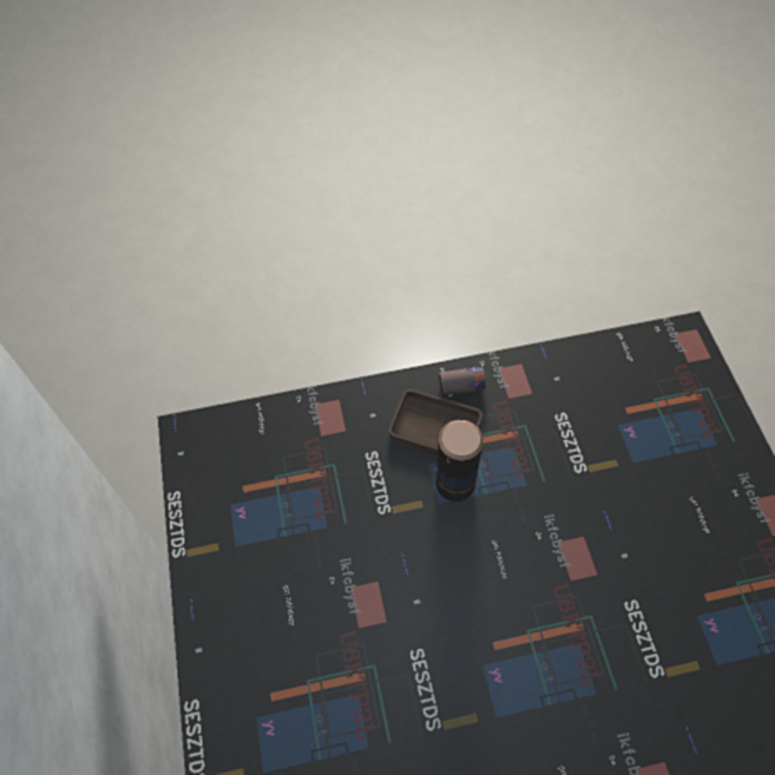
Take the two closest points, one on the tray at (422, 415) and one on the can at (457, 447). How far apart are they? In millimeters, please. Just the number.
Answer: 7
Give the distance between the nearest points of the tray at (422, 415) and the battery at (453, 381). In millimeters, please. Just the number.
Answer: 7
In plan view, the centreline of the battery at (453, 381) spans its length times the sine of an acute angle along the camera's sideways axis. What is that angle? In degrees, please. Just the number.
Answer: 83
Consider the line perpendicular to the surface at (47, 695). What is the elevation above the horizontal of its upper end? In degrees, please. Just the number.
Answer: 0
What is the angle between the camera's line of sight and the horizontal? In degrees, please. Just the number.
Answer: 59
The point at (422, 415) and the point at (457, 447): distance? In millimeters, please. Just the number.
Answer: 178
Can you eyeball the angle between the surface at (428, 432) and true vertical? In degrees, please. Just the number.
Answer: 90
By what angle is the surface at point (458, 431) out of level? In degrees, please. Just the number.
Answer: 1
